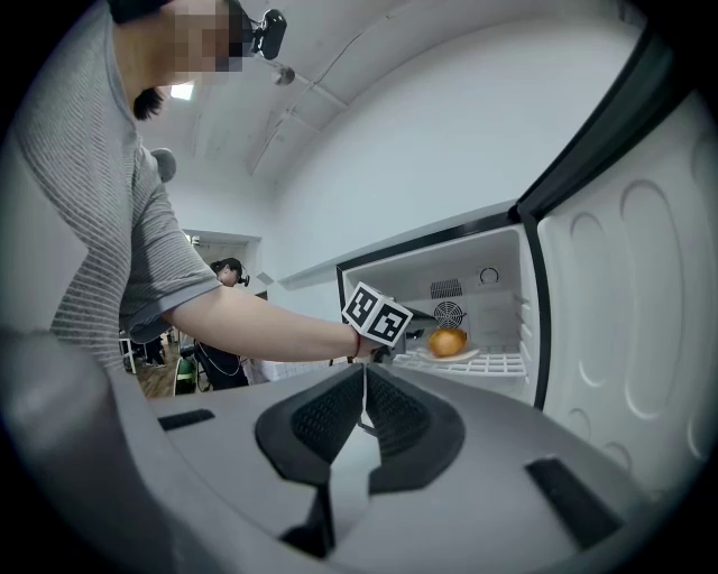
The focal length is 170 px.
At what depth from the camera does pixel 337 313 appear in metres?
1.543

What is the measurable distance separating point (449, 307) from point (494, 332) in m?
0.138

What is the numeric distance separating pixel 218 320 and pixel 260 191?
113.27 inches

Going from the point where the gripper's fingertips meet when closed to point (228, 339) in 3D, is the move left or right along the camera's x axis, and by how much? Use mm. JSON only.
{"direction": "left", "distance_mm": 176}

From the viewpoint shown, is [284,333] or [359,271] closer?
[284,333]

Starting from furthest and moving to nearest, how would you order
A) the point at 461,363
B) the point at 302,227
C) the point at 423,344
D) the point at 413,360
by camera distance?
the point at 302,227, the point at 423,344, the point at 413,360, the point at 461,363

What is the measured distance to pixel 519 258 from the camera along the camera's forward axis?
20.7 cm

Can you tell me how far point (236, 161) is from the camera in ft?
6.360

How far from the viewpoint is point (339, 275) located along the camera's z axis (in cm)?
43.3

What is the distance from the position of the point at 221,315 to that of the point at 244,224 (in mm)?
2491

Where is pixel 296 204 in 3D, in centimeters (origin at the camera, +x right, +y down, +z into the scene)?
(-78.7, -93.7, 185.1)

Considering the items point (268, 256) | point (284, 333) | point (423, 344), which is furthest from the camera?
point (268, 256)

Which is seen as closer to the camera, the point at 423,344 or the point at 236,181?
the point at 423,344

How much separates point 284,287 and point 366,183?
69.26 inches

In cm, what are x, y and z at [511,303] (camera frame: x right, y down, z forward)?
(36.7, 5.0, 34.2)

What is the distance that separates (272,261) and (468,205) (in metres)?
2.351

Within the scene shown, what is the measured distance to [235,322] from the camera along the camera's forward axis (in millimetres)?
195

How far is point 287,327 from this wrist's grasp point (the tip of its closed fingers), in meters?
0.159

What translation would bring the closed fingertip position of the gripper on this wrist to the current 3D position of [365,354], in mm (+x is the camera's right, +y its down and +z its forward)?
(11, 73, 179)

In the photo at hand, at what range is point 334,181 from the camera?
1.397 m

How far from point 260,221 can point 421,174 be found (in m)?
2.277

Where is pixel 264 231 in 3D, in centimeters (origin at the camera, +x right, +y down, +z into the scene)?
(-143.6, -75.2, 222.4)

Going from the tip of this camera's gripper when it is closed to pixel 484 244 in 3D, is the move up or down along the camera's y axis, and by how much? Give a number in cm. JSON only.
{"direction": "up", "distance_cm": 11.6}

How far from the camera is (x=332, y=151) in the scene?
56.37 inches

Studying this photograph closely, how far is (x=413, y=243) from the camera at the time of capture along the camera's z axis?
299 mm

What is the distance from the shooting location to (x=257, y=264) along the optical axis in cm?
227.2

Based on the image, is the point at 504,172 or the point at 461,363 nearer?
the point at 461,363
